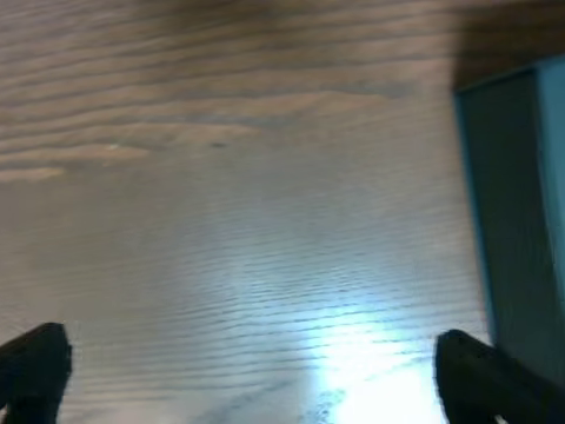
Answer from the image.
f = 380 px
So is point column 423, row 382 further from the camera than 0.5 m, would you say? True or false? False
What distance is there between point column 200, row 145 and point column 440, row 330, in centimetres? 21.2 cm
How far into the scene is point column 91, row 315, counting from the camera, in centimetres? 27.1 cm
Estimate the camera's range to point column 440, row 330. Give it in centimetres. 27.7 cm
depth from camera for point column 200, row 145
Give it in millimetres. 255 mm
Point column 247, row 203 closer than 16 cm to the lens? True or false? False
